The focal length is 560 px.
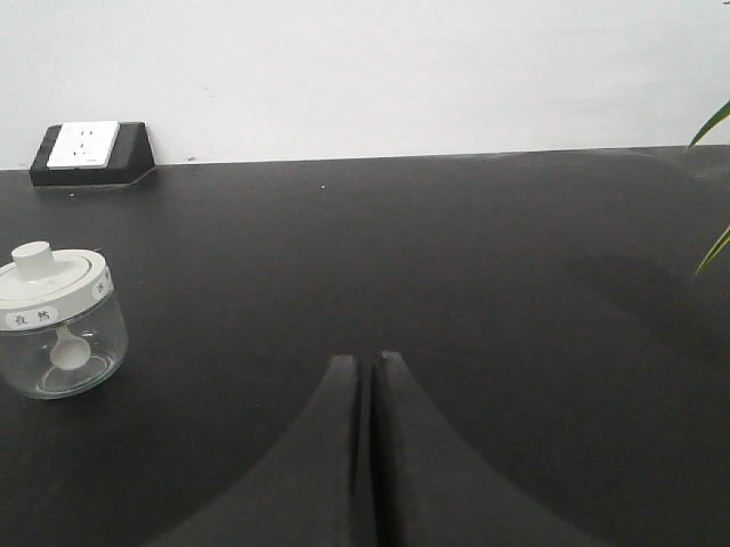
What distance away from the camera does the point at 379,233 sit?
61.6 cm

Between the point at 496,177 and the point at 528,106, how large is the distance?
0.149m

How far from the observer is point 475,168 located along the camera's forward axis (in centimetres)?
80.0

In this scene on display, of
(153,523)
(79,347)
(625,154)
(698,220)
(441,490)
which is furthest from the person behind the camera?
(625,154)

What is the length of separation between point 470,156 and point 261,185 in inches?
12.36

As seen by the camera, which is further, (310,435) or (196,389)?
(196,389)

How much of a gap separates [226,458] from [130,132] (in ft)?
2.143

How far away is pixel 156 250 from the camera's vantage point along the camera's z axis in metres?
0.608

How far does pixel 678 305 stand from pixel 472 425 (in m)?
0.226

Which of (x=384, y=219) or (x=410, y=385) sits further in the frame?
(x=384, y=219)

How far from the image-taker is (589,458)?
32.1 cm

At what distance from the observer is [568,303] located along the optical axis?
46.8 centimetres

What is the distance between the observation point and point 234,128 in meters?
0.865

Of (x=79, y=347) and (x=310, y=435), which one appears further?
(x=79, y=347)

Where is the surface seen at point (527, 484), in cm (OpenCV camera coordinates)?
(8.9, 12.3, 30.7)

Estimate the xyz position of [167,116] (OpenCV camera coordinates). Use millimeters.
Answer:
(-301, -217, 863)

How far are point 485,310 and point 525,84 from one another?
0.476 m

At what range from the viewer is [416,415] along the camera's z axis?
0.300ft

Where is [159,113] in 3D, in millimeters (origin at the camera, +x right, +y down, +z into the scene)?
(-313, -222, 861)

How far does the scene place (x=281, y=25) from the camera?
791 millimetres

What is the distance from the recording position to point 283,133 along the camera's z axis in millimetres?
865

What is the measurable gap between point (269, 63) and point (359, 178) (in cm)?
21.8

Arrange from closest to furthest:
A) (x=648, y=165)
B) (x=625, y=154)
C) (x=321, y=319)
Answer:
1. (x=321, y=319)
2. (x=648, y=165)
3. (x=625, y=154)
